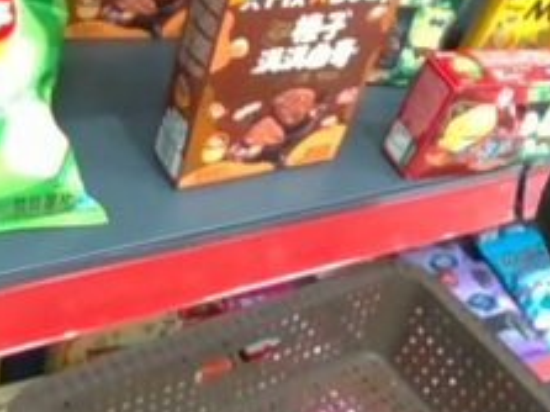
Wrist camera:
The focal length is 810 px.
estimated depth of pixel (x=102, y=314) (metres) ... 0.505
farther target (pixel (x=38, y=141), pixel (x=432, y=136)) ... pixel (x=432, y=136)
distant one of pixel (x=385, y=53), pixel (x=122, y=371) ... pixel (x=385, y=53)
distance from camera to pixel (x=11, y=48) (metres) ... 0.457
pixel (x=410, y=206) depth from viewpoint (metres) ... 0.641
